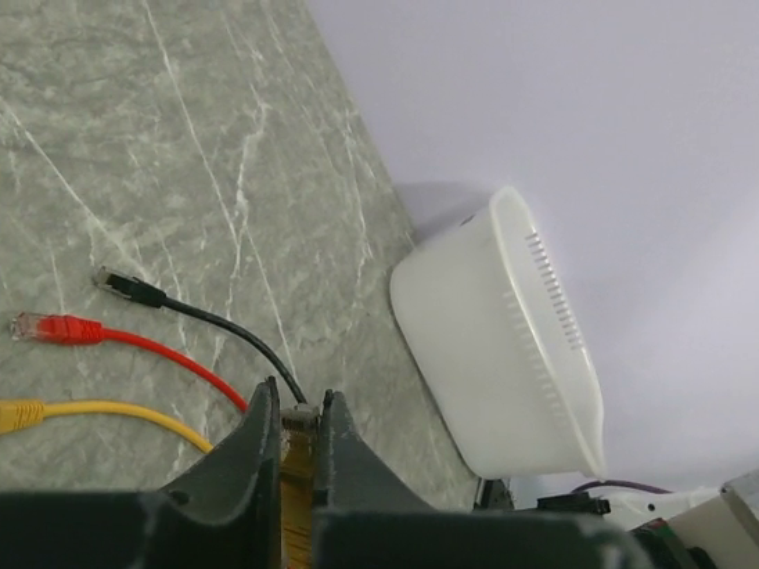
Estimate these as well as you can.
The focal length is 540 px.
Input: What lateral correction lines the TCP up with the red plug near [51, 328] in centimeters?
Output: Just about 13.4 cm left.
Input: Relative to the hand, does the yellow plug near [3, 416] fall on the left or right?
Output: left
